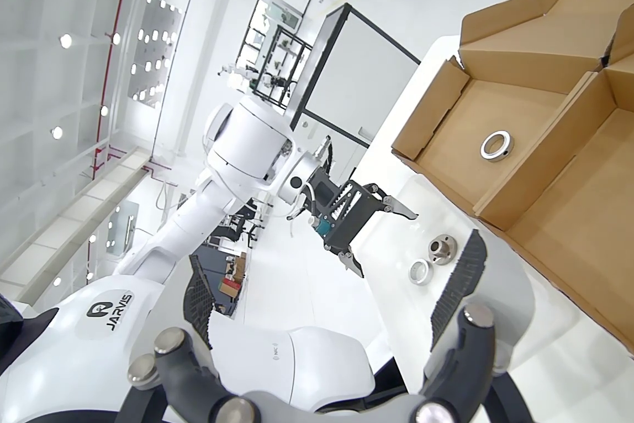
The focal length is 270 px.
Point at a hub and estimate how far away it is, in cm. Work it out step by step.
Location: (440, 248)
Endpoints: (443, 234), (443, 265)
Size in pixels = 265 − 234 = 31 px
Actual size ≈ 5.4 cm
Distance = focal length × actual size / size in pixels = 270 × 5.4 / 31 = 47.0 cm
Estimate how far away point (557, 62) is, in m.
0.324
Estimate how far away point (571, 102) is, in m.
0.284
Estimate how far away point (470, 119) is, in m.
0.507
